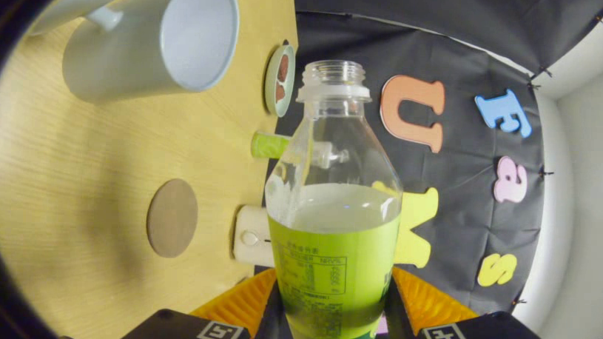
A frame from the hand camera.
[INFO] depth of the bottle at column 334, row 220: 0.08 m
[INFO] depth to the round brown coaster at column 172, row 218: 0.31 m
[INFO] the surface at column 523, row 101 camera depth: 0.81 m
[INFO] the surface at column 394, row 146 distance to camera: 0.80 m
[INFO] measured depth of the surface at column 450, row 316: 0.07 m
